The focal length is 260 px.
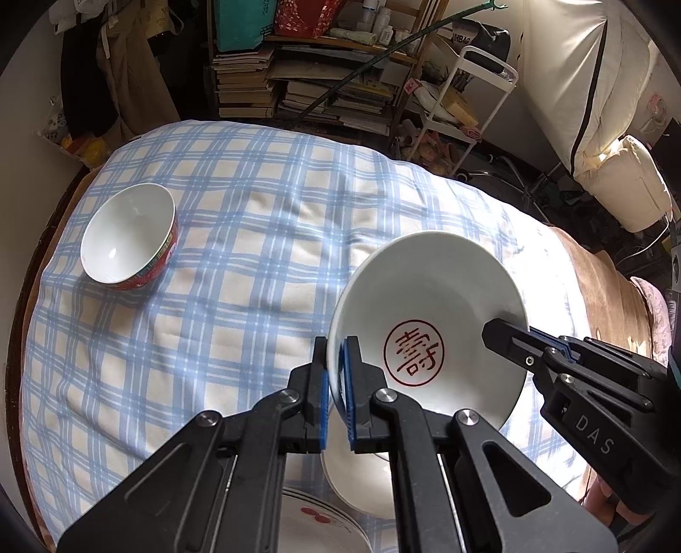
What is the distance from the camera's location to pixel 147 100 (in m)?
0.544

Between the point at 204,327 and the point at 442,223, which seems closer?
the point at 204,327

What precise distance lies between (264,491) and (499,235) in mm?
382

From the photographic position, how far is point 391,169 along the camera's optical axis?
1.059ft

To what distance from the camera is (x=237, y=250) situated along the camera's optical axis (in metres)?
0.238

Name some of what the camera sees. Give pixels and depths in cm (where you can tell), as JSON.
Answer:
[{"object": "blue plaid cloth", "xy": [238, 221], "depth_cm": 25.1}, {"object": "red-sided small bowl", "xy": [128, 238], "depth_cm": 20.5}, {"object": "white deep plate", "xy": [430, 294], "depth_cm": 14.6}, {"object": "white cart", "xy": [487, 75], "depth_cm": 44.6}, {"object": "white dish", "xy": [362, 485]}]

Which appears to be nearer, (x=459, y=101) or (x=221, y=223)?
(x=221, y=223)

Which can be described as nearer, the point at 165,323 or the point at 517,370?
the point at 517,370

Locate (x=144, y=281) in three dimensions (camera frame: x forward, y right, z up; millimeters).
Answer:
(180, -163, -4)

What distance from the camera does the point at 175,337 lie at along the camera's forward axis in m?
0.189

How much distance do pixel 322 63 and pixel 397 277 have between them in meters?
0.899

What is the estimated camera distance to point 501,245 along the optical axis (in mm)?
313

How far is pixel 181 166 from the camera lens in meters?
0.271

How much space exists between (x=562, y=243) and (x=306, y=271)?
49.1cm

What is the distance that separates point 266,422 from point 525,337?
128mm

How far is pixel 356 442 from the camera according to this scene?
6.4 centimetres

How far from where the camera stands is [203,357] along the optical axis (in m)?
0.193

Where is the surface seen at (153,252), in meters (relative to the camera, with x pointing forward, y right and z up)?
(0.220, -0.187, 0.025)
